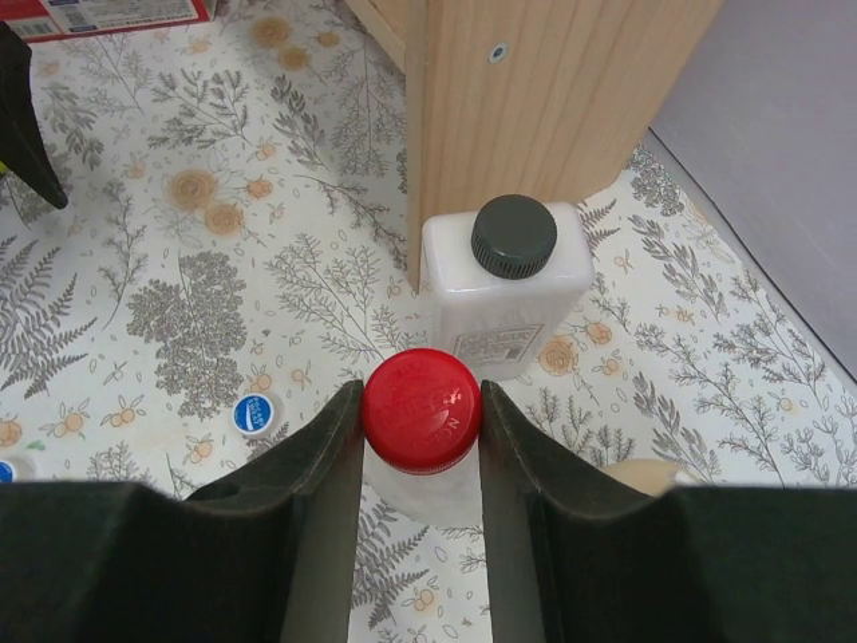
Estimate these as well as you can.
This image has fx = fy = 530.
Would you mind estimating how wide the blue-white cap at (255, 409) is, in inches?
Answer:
1.0 inches
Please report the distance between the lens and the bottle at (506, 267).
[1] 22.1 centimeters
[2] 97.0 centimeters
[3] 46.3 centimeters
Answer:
[1]
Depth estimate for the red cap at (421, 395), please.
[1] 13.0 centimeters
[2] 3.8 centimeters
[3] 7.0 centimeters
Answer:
[1]
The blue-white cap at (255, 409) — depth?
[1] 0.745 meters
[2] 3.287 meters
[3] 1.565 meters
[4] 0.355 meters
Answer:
[4]
